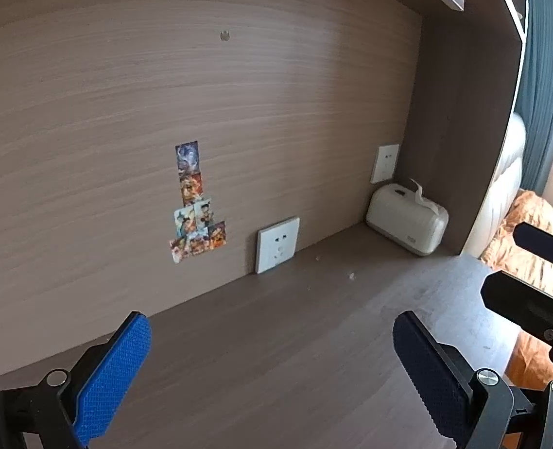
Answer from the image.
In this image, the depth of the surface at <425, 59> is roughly 52.2 cm.
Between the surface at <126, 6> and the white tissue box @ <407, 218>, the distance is 59.2 cm.
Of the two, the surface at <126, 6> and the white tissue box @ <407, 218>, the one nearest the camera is the surface at <126, 6>.
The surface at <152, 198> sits 32.7 cm from the camera.
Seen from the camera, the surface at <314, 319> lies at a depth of 43.3 cm.
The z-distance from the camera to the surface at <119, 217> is 31.0 cm.
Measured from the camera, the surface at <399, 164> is 66.8 cm away.
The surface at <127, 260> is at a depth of 34.0 cm.
